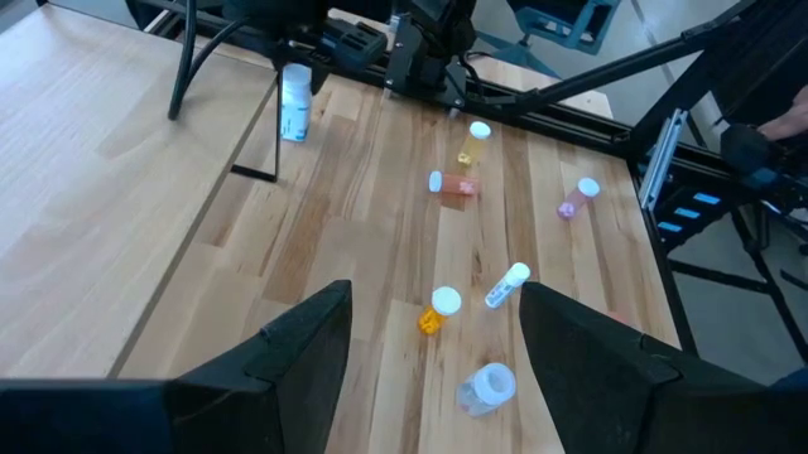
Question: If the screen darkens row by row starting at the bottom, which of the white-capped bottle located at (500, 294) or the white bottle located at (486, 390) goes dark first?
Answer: the white bottle

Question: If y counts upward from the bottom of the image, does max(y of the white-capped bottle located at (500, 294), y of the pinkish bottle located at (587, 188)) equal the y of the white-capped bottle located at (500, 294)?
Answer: no

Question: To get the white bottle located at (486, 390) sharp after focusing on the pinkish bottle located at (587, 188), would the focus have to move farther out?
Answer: no

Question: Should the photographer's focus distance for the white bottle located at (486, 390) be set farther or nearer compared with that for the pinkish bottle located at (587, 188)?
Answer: nearer

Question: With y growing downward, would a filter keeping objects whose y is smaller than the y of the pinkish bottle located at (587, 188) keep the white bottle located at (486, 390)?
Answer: no

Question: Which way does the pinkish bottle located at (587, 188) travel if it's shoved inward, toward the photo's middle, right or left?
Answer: left

